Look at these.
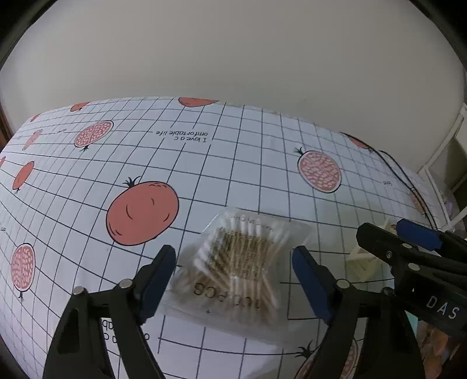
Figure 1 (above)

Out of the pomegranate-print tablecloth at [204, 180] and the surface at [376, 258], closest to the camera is the surface at [376, 258].
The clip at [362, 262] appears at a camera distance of 0.122 meters.
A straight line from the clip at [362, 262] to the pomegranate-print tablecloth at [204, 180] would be 0.166 meters long.
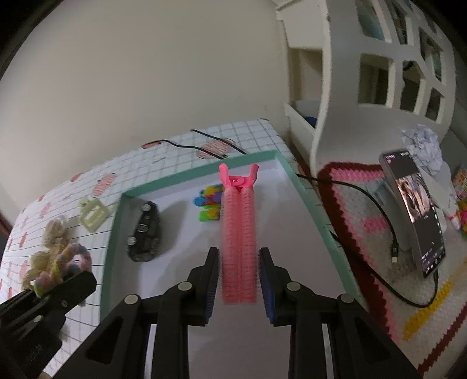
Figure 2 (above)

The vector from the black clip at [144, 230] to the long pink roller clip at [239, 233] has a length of 0.115 meters.
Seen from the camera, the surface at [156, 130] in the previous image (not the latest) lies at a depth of 0.203 meters.
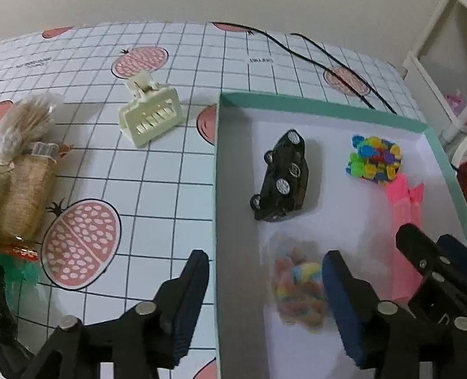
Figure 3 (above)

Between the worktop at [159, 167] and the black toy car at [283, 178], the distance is 0.097 meters.
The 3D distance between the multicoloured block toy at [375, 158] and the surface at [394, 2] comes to 0.372 meters.
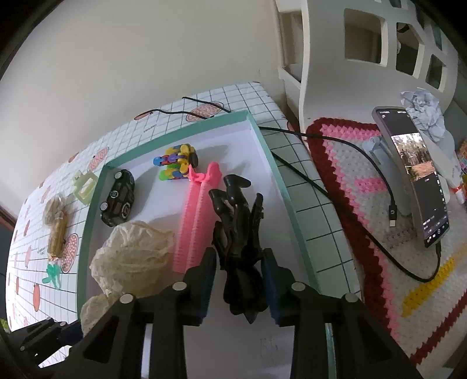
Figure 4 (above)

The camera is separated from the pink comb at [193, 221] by 0.145 meters.
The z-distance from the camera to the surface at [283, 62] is 0.330 meters.
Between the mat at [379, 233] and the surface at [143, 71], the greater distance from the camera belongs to the surface at [143, 71].
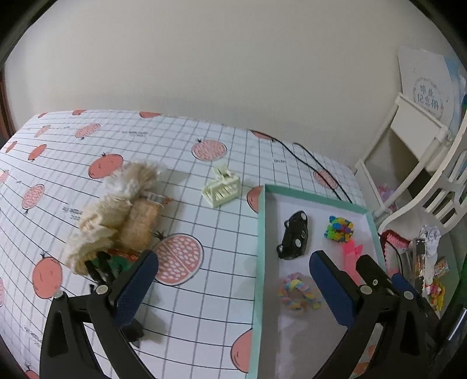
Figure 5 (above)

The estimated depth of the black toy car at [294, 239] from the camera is 0.205 meters.
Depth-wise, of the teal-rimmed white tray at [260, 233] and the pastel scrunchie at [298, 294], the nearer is the pastel scrunchie.
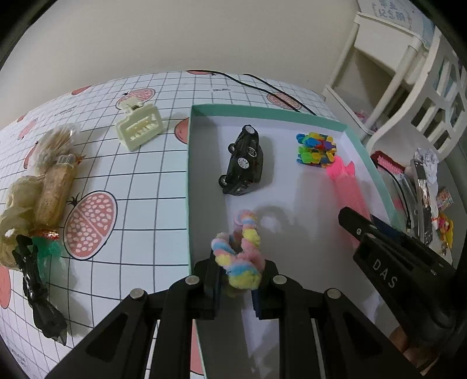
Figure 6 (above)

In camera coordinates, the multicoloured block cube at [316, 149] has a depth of 0.175 meters.
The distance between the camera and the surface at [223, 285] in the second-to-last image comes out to 0.190 meters.
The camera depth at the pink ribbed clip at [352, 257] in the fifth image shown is 0.219 meters.
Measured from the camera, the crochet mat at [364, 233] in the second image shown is 0.176 meters away.
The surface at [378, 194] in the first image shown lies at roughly 0.191 meters from the camera.
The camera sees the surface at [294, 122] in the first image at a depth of 0.248 meters.
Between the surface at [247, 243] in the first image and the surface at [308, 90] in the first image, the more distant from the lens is the surface at [308, 90] in the first image.
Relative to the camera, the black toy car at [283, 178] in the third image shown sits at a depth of 0.173 meters.
